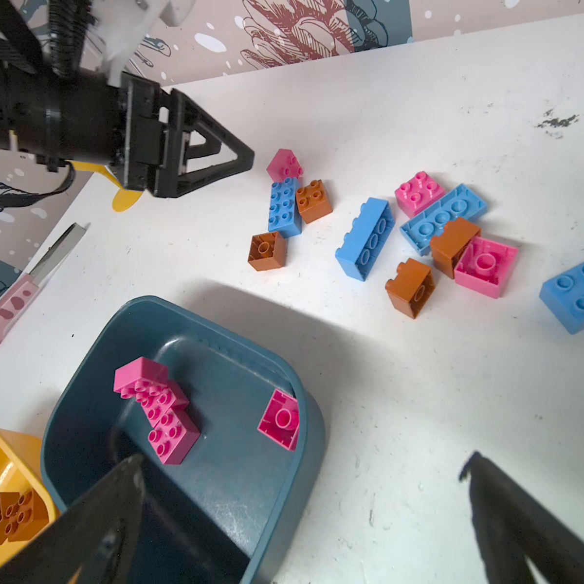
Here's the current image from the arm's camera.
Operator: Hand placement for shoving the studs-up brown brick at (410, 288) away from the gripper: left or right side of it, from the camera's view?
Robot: left
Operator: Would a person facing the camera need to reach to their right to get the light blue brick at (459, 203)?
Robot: no
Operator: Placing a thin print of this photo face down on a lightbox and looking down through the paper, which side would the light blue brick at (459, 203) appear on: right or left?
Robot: left
